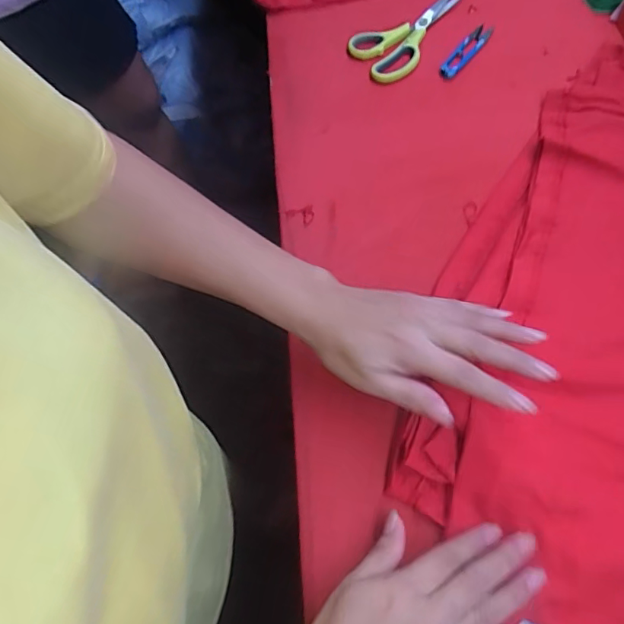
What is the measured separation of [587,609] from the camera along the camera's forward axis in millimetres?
307

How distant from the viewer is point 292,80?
583 millimetres

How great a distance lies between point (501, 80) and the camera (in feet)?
1.754

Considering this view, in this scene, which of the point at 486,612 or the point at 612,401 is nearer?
the point at 486,612

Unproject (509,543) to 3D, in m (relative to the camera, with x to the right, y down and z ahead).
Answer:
(0.131, 0.151, 0.327)

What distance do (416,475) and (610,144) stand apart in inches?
13.87

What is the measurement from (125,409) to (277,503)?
3.261 ft

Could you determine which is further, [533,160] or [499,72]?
[499,72]

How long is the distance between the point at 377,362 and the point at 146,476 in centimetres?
14.9

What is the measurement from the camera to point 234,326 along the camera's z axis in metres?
1.194

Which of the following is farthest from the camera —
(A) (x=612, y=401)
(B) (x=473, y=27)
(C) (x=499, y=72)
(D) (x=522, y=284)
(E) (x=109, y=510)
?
(B) (x=473, y=27)

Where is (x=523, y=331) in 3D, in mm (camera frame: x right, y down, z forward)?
(147, 13, 338)

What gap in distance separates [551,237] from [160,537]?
36.7cm

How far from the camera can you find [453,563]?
322 mm

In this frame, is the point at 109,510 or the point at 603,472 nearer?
the point at 109,510

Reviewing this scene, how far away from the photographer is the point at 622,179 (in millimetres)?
433

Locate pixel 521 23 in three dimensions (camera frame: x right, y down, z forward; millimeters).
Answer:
(255, -348, 578)

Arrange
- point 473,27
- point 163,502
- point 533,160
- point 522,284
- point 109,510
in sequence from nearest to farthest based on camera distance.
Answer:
point 109,510 → point 163,502 → point 522,284 → point 533,160 → point 473,27

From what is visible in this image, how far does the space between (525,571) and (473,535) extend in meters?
0.037

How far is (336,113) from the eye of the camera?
544mm

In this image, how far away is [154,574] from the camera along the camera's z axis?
0.273 metres

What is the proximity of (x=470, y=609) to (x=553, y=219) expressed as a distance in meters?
0.310

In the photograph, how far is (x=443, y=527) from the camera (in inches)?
14.04
